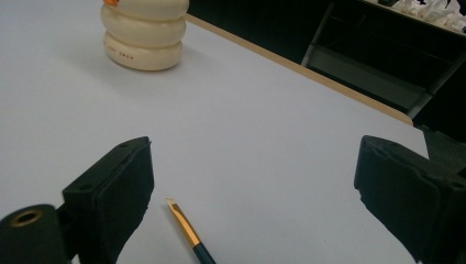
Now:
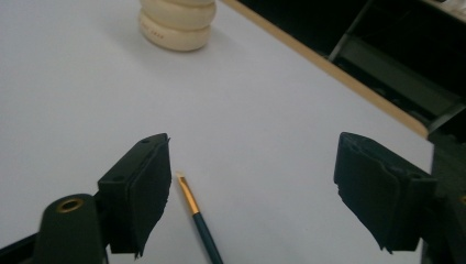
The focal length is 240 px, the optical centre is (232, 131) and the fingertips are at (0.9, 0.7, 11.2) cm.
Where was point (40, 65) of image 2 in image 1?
out of view
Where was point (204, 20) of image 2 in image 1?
[175, 36]
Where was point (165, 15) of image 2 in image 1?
[132, 34]
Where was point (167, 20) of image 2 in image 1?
[135, 39]
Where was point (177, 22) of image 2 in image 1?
[146, 40]
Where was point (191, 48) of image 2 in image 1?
[165, 67]
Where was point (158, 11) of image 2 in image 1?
[124, 31]
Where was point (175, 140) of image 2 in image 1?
[158, 159]
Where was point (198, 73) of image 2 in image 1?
[176, 90]
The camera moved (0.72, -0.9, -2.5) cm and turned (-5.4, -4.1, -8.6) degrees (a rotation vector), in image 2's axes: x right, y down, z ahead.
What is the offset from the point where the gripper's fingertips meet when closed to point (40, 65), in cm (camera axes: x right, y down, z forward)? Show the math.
Match in image 1: out of view, so can't triangulate
Estimated depth ≈ 24.9 cm
Right of the camera ≈ -20.2 cm
Down from the camera ≈ -7.0 cm
Offset = (right, down, depth) - fingertips = (-20.2, -7.0, 24.9) - (0.9, 0.7, 11.2) = (-21.1, -7.7, 13.7) cm
Would closing now pinch that exact spot? no
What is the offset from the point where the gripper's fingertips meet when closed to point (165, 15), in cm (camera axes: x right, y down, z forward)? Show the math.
Match in image 1: (132, 34)
Lens distortion: small
With the camera's turn undone = (132, 34) rotated by (5.4, 4.1, 8.6) degrees = (165, -4)
Shift in y = -4 - 15 = -19 px
Pixels from centre = -4 - 131 = -135 px
Depth = (focal length × move down - pixels from centre × move ahead) / shift = (240 × (-0.9) - (-135) × (-2.5)) / (-19) = (-216 - 337.5) / (-19) = -553.5 / (-19) = 29.1 cm
Right of the camera = (x - centre x) × depth / focal length = (165 - 232) × 29.1 / 240 = -8.1 cm
Down from the camera = (y - centre y) × depth / focal length = (15 - 131) × 29.1 / 240 = -14.1 cm
Offset = (right, down, depth) - fingertips = (-8.1, -14.1, 29.1) - (0.9, 0.7, 11.2) = (-9.0, -14.8, 17.9) cm
Would closing now pinch that exact spot? no
